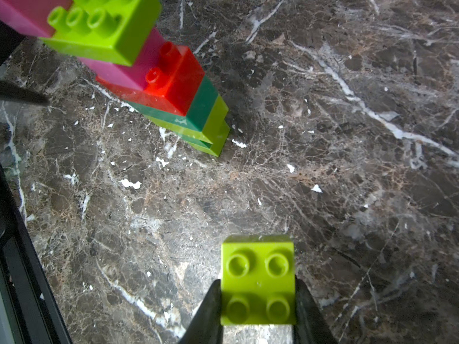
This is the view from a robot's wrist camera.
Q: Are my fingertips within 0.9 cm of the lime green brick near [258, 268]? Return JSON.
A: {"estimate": false}
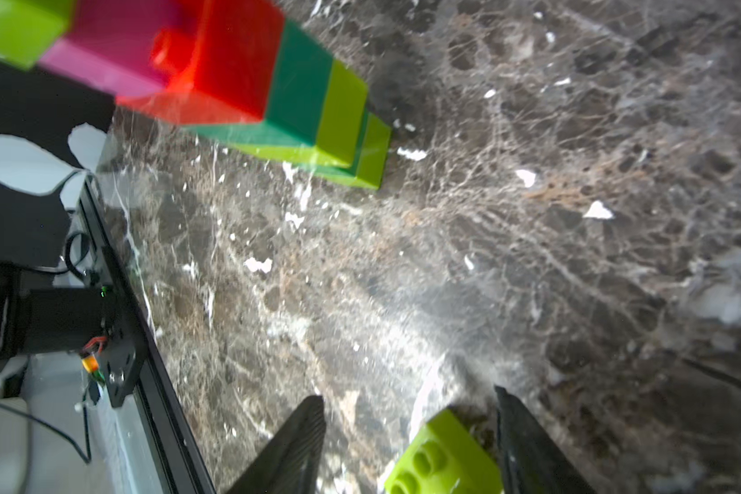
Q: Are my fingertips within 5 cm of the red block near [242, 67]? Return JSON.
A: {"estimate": false}
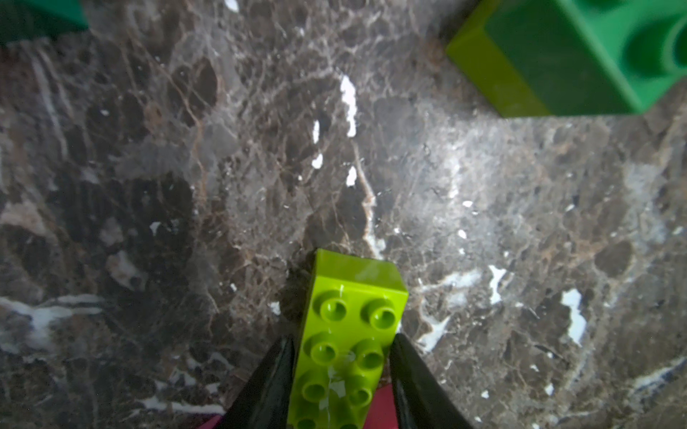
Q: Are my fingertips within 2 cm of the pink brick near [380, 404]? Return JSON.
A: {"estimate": false}
